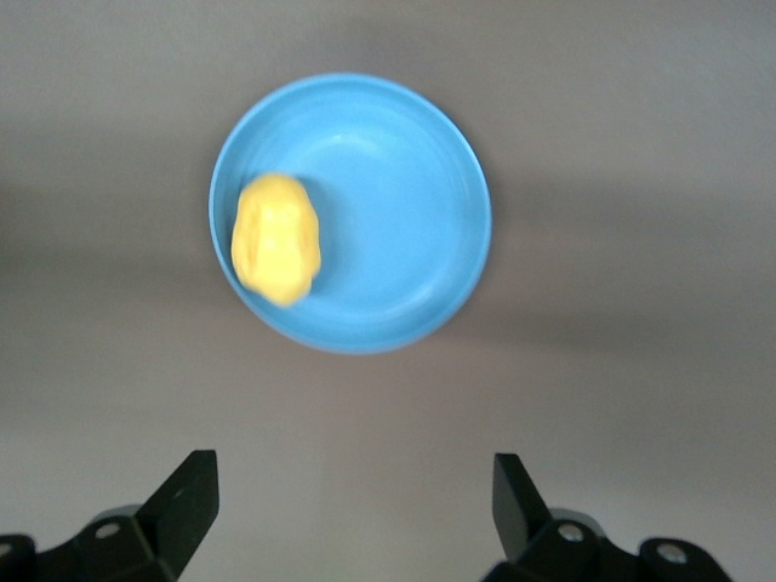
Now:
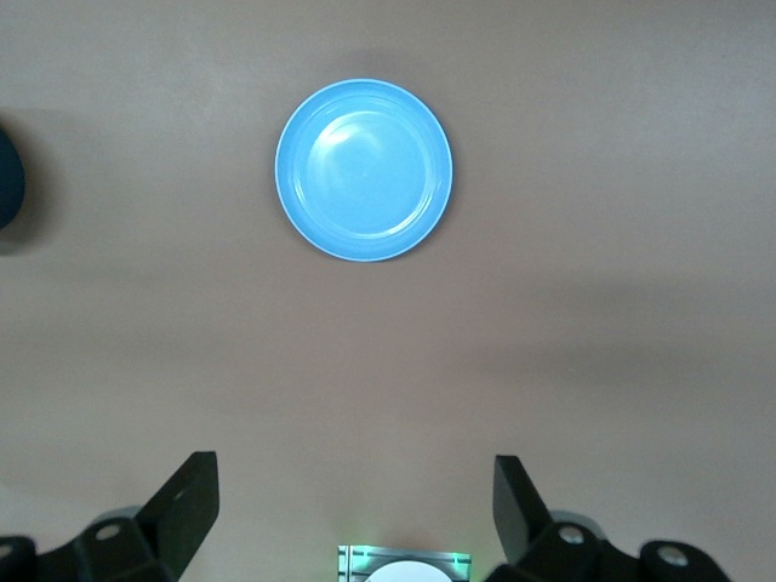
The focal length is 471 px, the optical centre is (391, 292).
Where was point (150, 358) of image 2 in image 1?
[38, 440]
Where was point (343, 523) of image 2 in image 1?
out of view
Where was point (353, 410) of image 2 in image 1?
[318, 519]
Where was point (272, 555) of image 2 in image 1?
out of view
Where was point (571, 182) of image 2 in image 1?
[664, 261]
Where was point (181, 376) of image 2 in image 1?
[83, 464]
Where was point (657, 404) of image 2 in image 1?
[717, 540]
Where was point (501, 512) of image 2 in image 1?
on the gripper
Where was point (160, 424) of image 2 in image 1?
[58, 517]
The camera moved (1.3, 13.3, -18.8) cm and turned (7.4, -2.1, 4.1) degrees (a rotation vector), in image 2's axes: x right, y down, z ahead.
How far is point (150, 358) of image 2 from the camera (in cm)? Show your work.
Match in image 1: (38, 440)
Lens distortion: small
With the camera's turn undone = (38, 440) rotated by (-7.4, 2.1, -4.1) degrees = (60, 531)
Shift in y = 531 - 358 = 173 px
Pixels from centre = 531 - 292 = 239 px
Depth = (focal length × move down - pixels from centre × move ahead) / shift = (471 × 13.3 - 239 × (-18.8)) / 173 = (6264.3 - (-4493.2)) / 173 = 10757.5 / 173 = 62.2 cm
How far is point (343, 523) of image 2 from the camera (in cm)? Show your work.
Match in image 1: out of view, so can't triangulate
Depth ≈ 67.2 cm
